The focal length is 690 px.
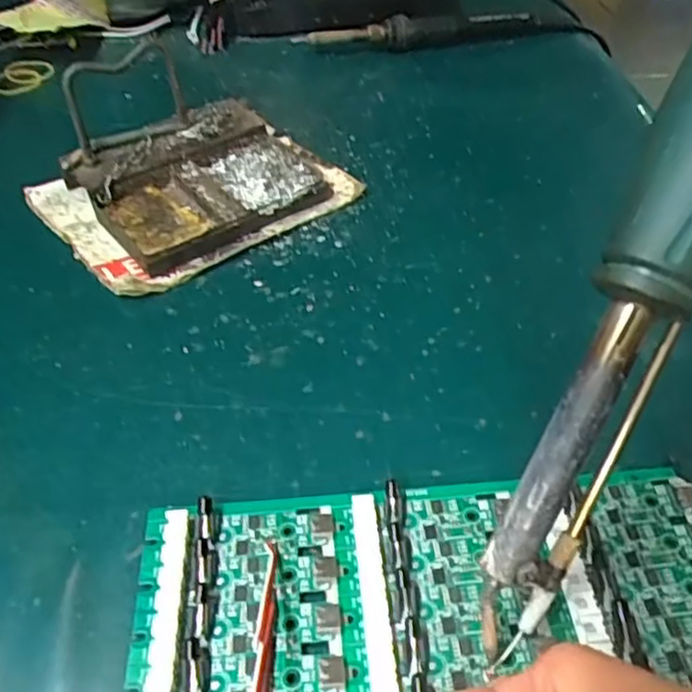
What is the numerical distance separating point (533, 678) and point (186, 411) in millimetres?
163

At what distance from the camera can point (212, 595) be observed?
21.7cm

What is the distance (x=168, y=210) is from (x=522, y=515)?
25.2 cm

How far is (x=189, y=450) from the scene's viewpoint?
0.864ft

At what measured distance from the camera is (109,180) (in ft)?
1.164

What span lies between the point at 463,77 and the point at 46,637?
437 millimetres

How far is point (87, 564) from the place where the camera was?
0.230 metres

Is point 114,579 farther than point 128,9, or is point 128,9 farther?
point 128,9

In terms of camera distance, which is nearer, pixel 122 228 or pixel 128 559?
pixel 128 559

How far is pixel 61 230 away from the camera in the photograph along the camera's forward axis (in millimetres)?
362

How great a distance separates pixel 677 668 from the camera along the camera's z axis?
19.9cm

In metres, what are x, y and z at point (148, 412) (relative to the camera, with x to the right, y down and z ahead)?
(-0.080, 0.027, 0.278)

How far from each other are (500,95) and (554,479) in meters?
0.359

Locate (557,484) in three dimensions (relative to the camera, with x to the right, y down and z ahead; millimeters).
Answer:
(57, 37, 184)

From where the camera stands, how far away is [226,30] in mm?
530

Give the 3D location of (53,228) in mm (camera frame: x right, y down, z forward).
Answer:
(-153, -62, 359)

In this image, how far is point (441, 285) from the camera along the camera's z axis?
1.080 feet

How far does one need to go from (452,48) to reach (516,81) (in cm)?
6.3

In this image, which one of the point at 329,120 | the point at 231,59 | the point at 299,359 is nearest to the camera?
the point at 299,359

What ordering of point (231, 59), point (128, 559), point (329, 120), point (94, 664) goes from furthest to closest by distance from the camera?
1. point (231, 59)
2. point (329, 120)
3. point (128, 559)
4. point (94, 664)

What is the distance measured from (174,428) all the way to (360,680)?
0.398ft

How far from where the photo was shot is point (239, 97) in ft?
1.549
